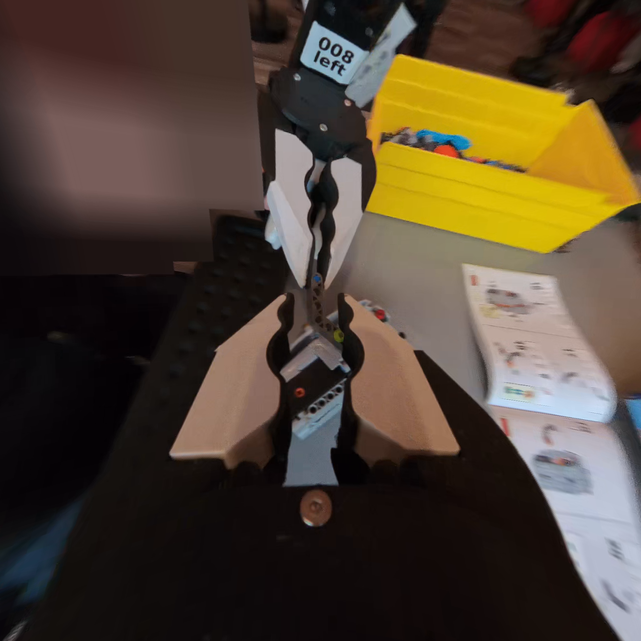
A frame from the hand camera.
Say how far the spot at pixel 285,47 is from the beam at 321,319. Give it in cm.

approx 274 centimeters

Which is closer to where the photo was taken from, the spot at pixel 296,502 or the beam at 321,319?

Should be the spot at pixel 296,502.

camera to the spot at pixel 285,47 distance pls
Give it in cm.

199 centimeters from the camera.

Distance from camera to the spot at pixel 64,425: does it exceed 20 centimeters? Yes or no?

yes

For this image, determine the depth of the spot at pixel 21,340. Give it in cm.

22 centimeters.

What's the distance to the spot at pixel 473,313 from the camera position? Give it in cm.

The camera is 32 centimeters from the spot at pixel 473,313.

